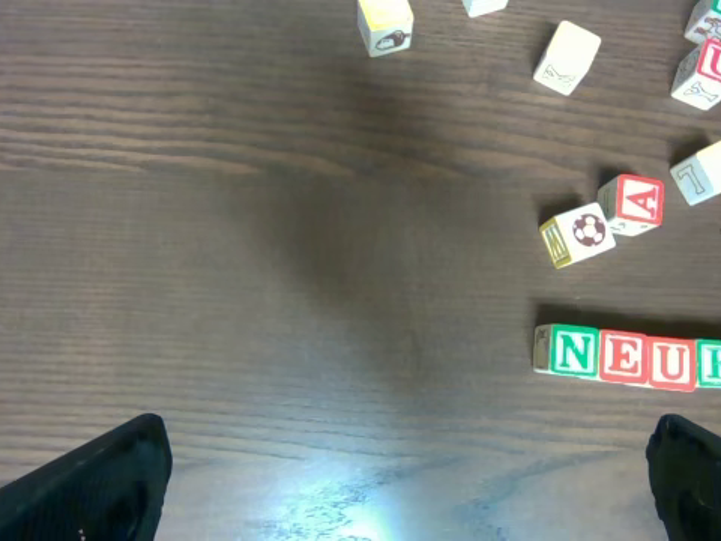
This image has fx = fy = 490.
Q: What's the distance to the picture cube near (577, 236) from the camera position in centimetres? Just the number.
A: 28.7
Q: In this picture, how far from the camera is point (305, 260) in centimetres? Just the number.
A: 32.0
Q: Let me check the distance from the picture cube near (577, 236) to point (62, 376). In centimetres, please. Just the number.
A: 32.5
